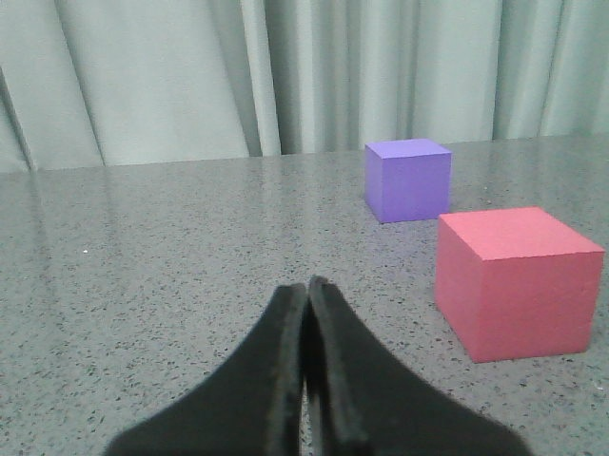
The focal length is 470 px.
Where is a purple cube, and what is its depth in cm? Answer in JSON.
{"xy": [409, 180], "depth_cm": 39.9}
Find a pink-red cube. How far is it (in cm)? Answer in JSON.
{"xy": [516, 281], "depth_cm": 22.3}
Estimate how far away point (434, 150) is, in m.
0.41
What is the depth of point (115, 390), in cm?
23.2
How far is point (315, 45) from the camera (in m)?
0.62
